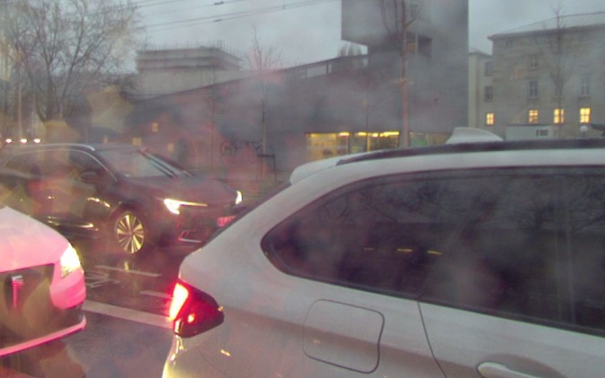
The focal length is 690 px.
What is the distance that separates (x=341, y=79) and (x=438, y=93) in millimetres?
6404

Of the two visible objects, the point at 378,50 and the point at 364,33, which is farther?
the point at 378,50

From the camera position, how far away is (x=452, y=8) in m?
48.3

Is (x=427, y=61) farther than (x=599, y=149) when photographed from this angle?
Yes

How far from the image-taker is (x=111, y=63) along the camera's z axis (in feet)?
251

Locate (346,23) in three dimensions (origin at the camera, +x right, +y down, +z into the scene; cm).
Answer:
(280, -1055, 4529)

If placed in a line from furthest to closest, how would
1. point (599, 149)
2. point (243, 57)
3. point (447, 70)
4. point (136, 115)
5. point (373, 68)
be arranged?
point (136, 115)
point (447, 70)
point (373, 68)
point (243, 57)
point (599, 149)

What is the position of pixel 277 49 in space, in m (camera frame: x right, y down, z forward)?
(-0.94, -5.03, 25.54)

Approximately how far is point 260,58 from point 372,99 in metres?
19.6

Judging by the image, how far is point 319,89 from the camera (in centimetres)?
4663

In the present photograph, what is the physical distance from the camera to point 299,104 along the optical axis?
157 ft

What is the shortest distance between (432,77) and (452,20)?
17.1 feet

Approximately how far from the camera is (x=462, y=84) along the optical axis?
1966 inches

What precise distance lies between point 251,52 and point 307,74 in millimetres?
21989

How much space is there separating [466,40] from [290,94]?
13.2 meters

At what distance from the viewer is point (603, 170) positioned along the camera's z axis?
1.91 m

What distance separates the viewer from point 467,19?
5035cm

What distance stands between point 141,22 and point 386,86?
41.2 m

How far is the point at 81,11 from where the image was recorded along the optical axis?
2939 inches

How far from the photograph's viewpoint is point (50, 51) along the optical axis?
6724cm

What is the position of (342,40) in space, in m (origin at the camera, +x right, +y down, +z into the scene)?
(2.52, -9.46, 45.48)

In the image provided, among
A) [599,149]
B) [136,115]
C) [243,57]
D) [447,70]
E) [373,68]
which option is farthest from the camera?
[136,115]

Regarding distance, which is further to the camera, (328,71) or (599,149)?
(328,71)
